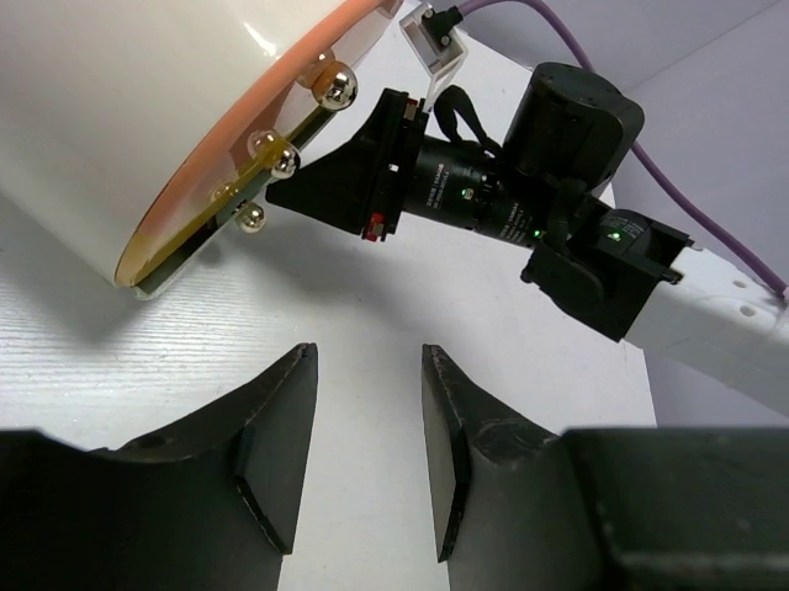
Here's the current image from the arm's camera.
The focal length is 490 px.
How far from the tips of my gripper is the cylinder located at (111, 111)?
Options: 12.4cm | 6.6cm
12.4cm
